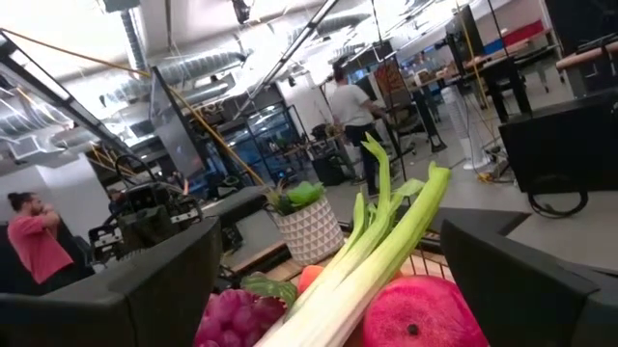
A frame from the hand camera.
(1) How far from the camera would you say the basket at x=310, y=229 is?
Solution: 67.3 centimeters.
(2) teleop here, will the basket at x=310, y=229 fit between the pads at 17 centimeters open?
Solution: Yep.
